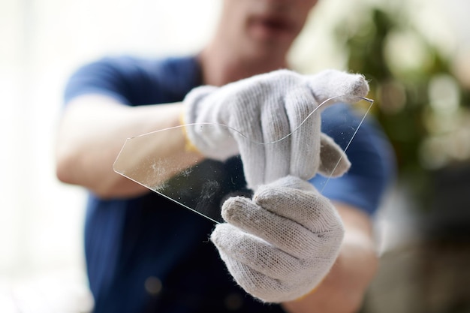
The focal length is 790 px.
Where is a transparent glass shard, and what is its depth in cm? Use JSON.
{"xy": [219, 174], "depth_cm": 75.7}
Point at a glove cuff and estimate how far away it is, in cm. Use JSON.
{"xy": [206, 127], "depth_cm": 76.3}
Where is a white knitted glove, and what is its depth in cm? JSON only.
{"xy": [271, 122], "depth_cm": 74.4}
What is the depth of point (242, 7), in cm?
95.4
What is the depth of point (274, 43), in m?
0.928
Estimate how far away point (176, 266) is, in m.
1.065
